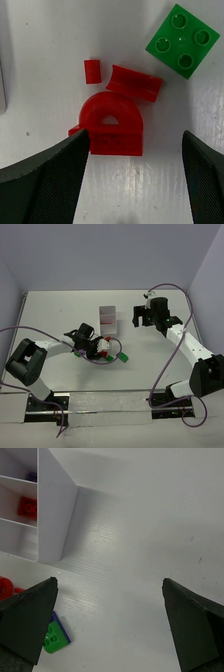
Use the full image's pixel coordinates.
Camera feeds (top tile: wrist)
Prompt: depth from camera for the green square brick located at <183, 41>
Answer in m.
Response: 0.132

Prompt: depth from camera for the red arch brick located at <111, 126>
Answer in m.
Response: 0.154

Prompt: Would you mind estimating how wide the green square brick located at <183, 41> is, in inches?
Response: 1.2

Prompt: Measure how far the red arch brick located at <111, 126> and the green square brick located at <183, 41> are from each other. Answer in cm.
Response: 7.1

